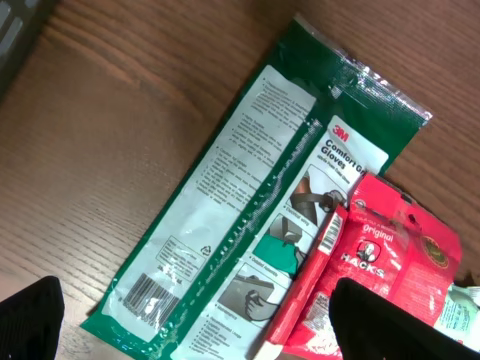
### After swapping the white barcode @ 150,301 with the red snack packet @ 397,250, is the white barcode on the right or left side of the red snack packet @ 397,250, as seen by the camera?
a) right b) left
a)

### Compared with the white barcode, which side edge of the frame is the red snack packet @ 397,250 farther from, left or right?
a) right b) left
b)

